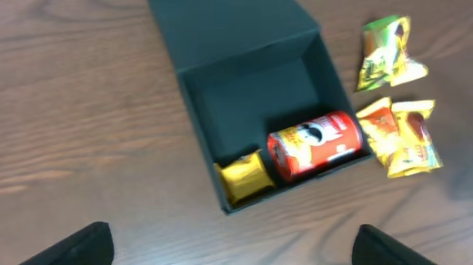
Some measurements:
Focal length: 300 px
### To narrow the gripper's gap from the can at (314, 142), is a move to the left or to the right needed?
right

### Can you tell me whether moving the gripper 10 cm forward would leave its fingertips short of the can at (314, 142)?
yes

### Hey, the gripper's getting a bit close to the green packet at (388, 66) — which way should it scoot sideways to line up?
right

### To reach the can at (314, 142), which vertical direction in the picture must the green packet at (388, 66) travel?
down

